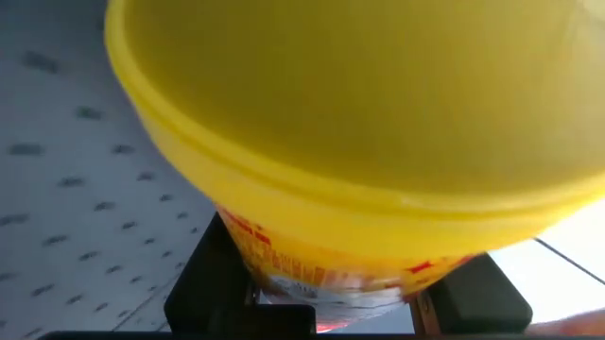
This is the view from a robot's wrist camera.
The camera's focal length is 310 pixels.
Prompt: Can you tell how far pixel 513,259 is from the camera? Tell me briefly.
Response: It's roughly 30.2 centimeters from the lens.

